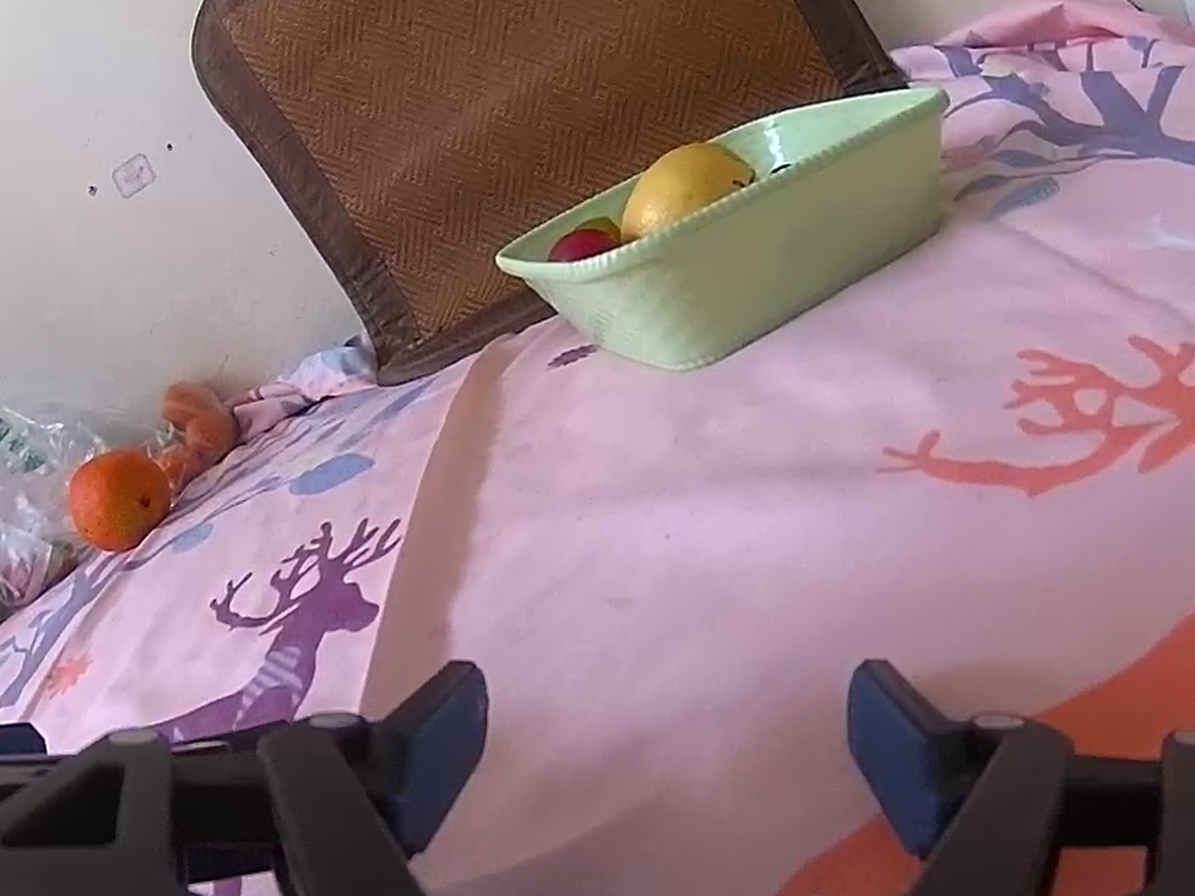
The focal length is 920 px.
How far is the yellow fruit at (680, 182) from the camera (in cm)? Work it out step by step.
Physical size ≈ 5.1 cm
Opposite edges: (622, 213), (734, 154)
Size in pixels = √((734 − 622)² + (213 − 154)²) = 127 px
Depth = focal length × physical size / size in pixels = 920 × 5.1 / 127 = 36.9 cm
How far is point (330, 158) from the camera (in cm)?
56.1
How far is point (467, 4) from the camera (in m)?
0.52
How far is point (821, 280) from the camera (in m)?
0.33
